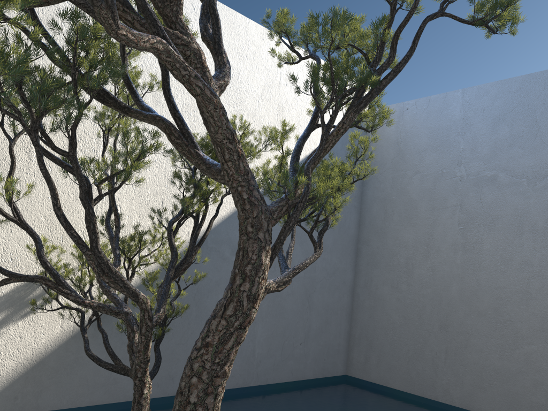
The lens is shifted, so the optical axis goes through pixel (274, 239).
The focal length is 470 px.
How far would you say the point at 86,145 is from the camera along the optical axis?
2992 mm

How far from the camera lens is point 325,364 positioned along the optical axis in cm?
458

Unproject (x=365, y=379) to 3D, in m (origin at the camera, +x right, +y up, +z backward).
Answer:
(0.89, -1.36, -4.62)

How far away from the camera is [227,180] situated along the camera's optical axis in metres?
1.72

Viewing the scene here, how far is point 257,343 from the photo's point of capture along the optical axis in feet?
13.1

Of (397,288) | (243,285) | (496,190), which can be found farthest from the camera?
(397,288)

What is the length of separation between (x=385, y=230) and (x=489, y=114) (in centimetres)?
137

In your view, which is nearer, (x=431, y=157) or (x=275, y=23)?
(x=275, y=23)

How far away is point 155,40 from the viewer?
1.37m

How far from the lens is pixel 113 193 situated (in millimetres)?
2321

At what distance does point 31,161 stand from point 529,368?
3.73 m

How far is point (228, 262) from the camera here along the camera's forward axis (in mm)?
3768

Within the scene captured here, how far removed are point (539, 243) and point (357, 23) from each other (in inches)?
99.4

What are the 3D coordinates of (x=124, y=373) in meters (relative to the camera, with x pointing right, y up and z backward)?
(-0.75, -0.67, -2.37)

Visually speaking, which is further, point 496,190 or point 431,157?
point 431,157

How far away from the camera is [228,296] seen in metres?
1.59

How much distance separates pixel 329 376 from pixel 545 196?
248 centimetres

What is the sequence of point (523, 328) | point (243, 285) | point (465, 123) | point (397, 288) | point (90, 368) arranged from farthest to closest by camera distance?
point (397, 288) → point (465, 123) → point (523, 328) → point (90, 368) → point (243, 285)

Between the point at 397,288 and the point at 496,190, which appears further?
the point at 397,288

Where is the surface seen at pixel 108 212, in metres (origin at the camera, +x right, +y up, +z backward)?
(-0.85, 0.14, -2.43)

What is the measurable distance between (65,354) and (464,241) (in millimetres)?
3206

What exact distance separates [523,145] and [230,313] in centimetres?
324

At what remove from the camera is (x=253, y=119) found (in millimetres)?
3914
